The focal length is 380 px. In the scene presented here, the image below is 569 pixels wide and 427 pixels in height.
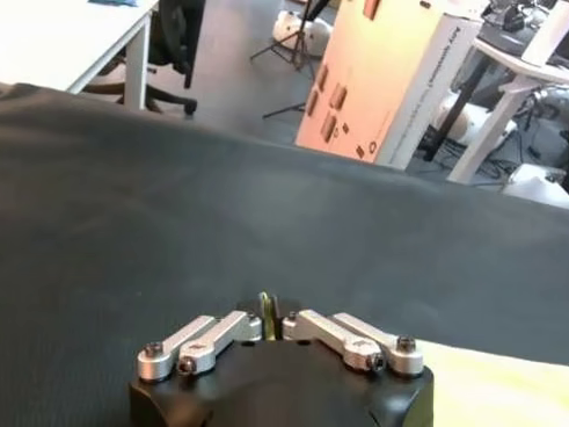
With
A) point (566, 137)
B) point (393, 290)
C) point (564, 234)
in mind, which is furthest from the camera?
point (566, 137)

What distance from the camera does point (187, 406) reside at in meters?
0.133

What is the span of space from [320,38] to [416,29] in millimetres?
2595

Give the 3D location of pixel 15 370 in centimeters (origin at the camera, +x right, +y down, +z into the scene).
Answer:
(-12.2, 7.1, 16.2)

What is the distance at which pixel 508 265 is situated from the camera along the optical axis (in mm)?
343

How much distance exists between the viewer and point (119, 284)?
21.1cm

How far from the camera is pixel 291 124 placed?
7.542 ft

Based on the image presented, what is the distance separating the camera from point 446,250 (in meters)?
0.333

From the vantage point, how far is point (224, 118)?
2103mm

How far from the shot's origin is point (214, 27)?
3338 millimetres

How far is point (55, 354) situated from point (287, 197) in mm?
203

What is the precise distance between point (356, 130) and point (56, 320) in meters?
1.175

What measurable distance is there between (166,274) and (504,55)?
1314 millimetres

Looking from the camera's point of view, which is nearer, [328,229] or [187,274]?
[187,274]

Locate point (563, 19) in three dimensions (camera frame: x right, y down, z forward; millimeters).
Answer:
(745, -519, 1082)

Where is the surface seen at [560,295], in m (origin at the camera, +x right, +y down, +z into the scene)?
(0.227, 0.067, 0.332)

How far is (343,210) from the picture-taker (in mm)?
332

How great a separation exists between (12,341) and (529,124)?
4.160 metres

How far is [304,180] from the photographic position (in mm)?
348

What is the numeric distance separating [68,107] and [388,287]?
31.0 cm

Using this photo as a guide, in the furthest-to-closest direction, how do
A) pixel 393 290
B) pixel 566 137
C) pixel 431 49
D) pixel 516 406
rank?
pixel 566 137, pixel 431 49, pixel 393 290, pixel 516 406

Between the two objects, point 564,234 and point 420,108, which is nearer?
point 564,234

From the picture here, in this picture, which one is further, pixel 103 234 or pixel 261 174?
pixel 261 174
